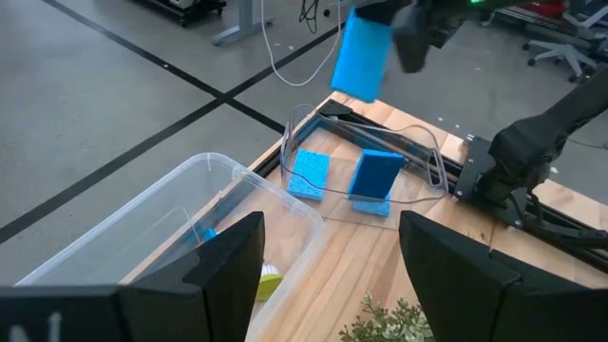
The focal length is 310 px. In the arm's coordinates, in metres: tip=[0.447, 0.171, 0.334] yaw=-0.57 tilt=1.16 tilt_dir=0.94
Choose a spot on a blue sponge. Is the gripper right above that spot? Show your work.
Blue sponge: pixel (361, 55)
Spot straight below the gripper: below the picture
Offset right in the picture ~ 0.062 m
Offset up in the picture ~ 0.301 m
Picture right, in the arm's axes = (cos(yaw), sin(yaw)) = (cos(-0.57), sin(-0.57)) = (0.842, -0.540)
Picture up, in the arm's axes = (-sin(yaw), cos(yaw)) = (0.540, 0.842)
Move = offset right * picture right + offset up * picture up = 0.062 * (0.842, -0.540) + 0.301 * (0.540, 0.842) = (0.215, 0.220) m
Target = tip + move = (0.447, 0.171) + (0.215, 0.220) = (0.662, 0.391) m
Length of the move = sqrt(0.215**2 + 0.220**2) = 0.308 m
Lined up (within 0.02 m)? 0.308 >= 0.02, so no
